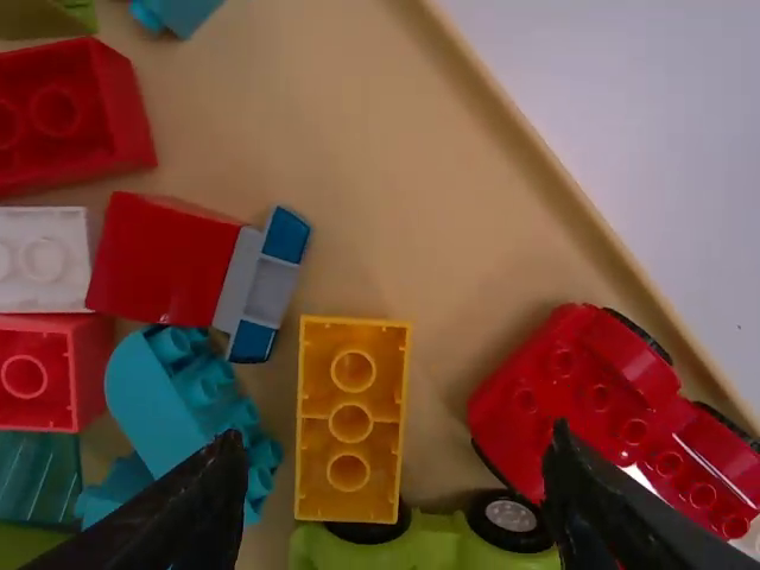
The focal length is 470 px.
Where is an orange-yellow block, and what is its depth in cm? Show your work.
Pixel: (352, 359)
Edges: (297, 417), (404, 422)
Size in the image = √((404 − 297)² + (422 − 417)²) = 107 px
Actual size ≈ 3.1 cm
Depth = focal length × actual size / size in the image = 470 × 3.1 / 107 = 13.6 cm
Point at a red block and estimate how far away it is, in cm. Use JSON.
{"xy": [75, 125], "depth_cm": 12.0}
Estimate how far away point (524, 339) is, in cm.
15.8
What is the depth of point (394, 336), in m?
0.133
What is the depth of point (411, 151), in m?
0.146
